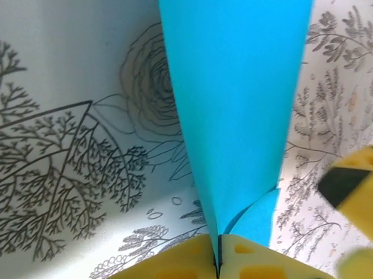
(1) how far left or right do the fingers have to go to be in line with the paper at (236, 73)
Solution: It comes to 0.7 cm to the right.
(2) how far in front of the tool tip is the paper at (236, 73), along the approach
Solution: Roughly 3.9 cm ahead of the tips.
